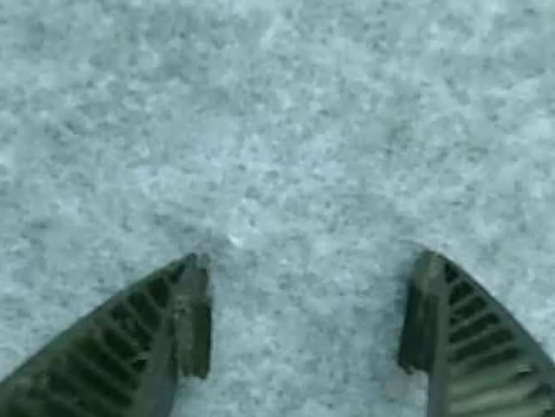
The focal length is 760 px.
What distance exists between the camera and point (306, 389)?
0.125 m

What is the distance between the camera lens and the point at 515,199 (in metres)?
0.123

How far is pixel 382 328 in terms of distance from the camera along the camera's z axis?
0.408 feet

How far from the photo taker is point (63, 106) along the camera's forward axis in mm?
112

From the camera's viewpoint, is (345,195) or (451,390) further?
(345,195)

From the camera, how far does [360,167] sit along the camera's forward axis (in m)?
0.119

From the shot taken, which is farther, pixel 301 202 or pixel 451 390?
pixel 301 202

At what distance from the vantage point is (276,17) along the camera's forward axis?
0.113 meters

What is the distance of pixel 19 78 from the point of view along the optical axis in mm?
110

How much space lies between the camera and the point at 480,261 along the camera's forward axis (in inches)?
4.89

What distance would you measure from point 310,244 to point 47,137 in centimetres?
4.3

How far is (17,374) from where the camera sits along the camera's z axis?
94 millimetres

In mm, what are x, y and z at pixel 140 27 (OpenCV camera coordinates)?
(-20, -27, 111)

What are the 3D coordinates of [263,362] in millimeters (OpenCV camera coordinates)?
(-2, 24, 123)

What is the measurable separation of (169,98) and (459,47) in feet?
0.151

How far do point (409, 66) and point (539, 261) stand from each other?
1.52 inches

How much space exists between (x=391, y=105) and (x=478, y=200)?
0.069ft

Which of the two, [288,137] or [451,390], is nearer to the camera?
[451,390]

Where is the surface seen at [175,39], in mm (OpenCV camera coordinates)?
(-15, -25, 112)

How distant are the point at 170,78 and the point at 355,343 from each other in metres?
0.051

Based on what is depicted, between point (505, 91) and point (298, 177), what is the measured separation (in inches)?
1.40
